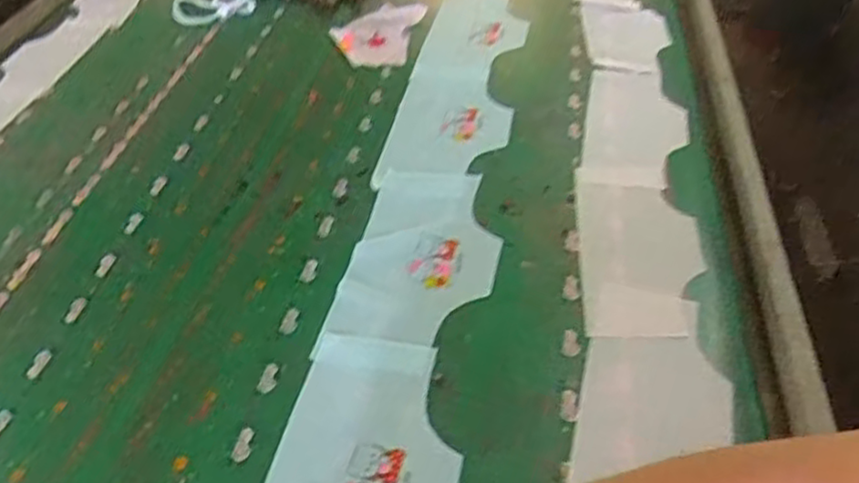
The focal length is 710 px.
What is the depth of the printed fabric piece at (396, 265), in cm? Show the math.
Endpoints: (479, 176), (314, 358)
True size ≈ 28.9 cm
Apparent size = √((479 - 314)² + (358 - 176)²) = 246 px
Distance from the camera = focal length · true size / apparent size = 710 · 28.9 / 246 = 83.4 cm
